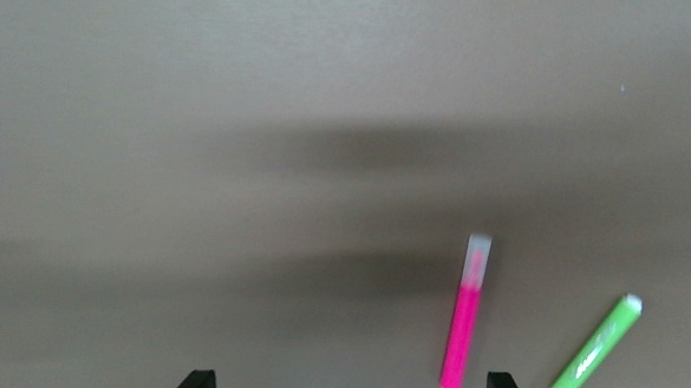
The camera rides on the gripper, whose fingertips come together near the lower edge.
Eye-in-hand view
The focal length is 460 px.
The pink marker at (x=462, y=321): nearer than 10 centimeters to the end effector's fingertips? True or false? false
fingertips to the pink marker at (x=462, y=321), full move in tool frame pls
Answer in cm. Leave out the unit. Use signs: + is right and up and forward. [6.8, -3.3, 16.4]
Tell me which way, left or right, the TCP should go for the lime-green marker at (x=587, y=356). right
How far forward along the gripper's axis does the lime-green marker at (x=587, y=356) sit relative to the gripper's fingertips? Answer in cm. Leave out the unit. 18.0
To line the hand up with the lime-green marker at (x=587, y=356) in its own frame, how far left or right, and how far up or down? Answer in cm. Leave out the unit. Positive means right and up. [16.8, -6.7]
